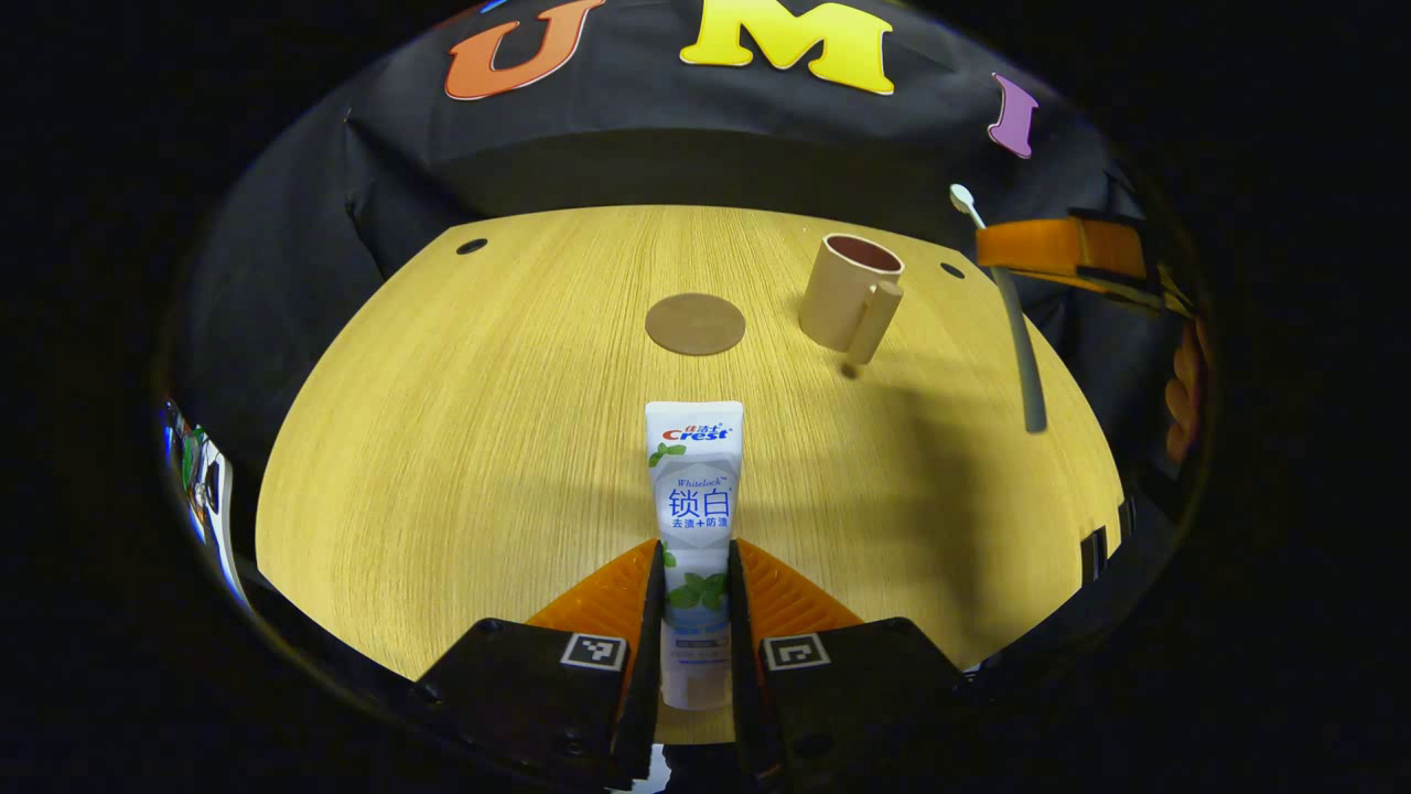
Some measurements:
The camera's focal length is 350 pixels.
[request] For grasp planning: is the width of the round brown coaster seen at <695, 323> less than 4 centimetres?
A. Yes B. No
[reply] B
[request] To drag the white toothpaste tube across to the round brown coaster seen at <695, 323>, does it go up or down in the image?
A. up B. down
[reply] A
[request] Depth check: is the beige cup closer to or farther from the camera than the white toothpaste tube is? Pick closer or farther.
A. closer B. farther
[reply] B
